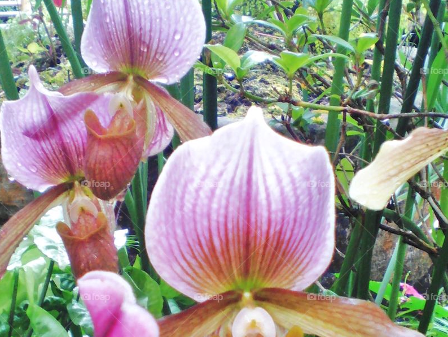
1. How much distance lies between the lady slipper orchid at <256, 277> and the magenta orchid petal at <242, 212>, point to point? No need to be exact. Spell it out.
Three centimetres
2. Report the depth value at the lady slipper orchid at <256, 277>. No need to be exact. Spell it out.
Twenty-five centimetres
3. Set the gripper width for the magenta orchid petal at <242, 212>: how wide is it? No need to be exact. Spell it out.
Six centimetres
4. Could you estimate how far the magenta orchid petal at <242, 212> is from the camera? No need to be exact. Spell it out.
Twenty-three centimetres
